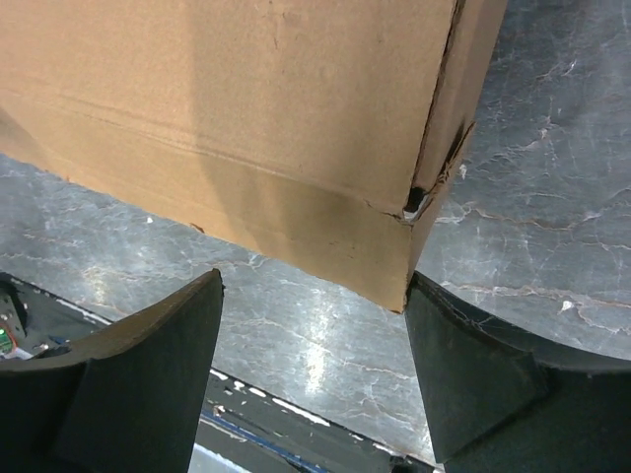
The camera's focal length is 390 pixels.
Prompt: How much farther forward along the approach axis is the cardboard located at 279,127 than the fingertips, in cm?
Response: 1.2

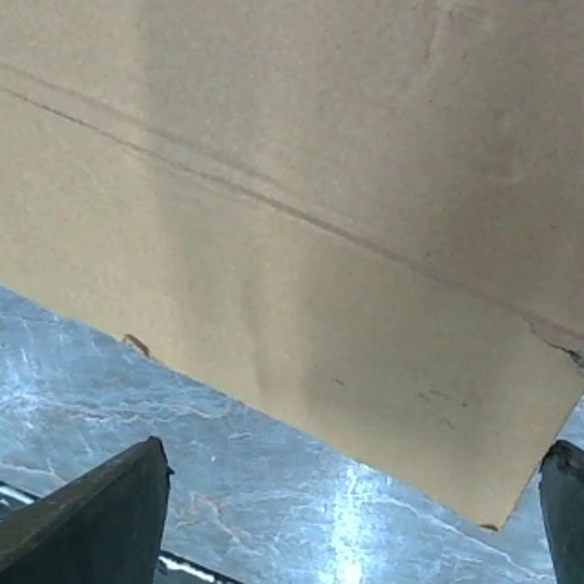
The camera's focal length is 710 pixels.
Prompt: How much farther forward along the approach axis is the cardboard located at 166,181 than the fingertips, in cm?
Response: 3.7

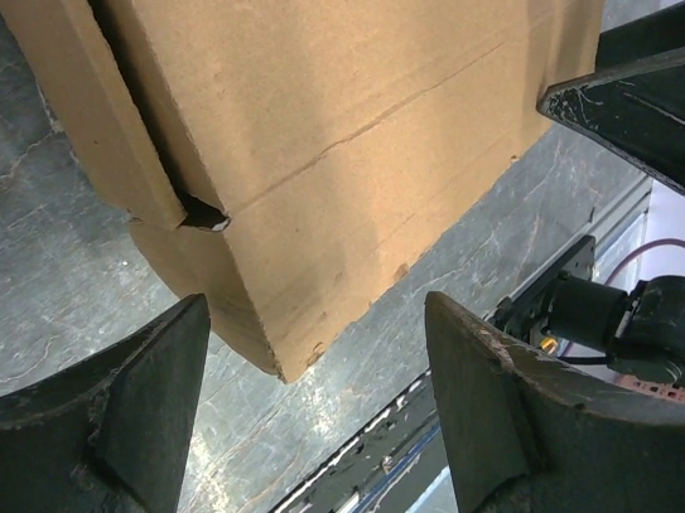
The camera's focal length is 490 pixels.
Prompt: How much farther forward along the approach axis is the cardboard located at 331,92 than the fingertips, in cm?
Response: 4.0

